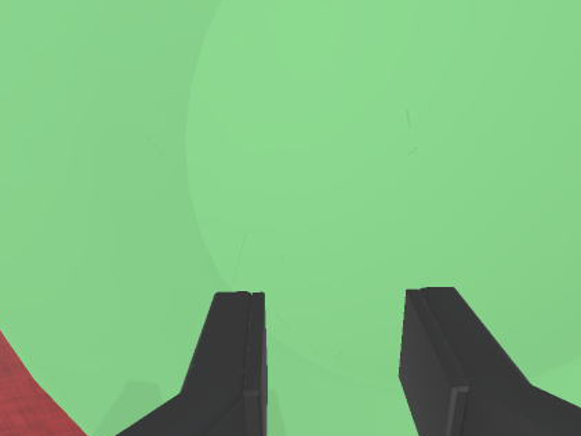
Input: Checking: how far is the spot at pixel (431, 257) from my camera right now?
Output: 14.5 cm
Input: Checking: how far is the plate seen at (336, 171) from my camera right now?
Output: 13.6 cm
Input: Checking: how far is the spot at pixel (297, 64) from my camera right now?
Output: 12.6 cm
